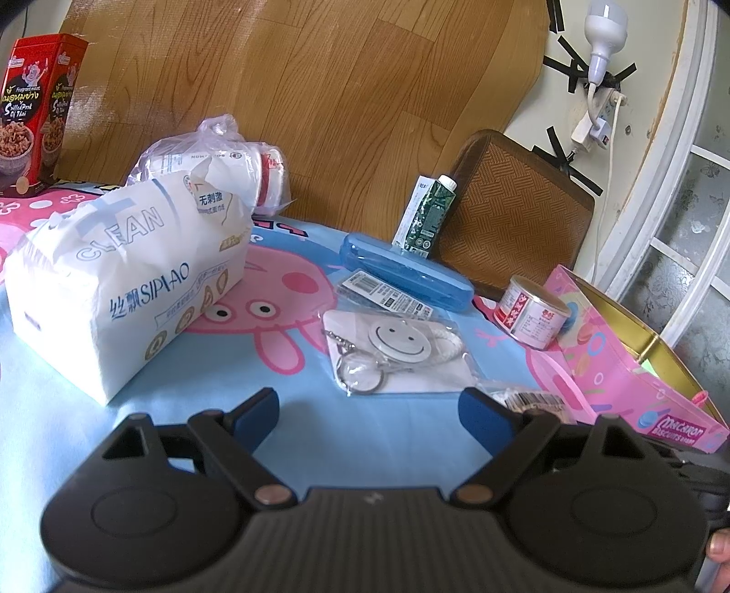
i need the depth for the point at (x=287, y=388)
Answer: about 0.181 meters
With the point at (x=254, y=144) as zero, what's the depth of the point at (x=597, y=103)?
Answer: about 0.088 meters
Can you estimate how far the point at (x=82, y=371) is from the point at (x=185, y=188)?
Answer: about 0.112 meters
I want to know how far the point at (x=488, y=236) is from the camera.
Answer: about 0.571 meters
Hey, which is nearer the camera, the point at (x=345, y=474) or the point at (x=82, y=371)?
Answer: the point at (x=82, y=371)
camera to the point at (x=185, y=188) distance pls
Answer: about 0.160 meters
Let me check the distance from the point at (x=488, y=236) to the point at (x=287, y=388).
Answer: about 0.498 meters
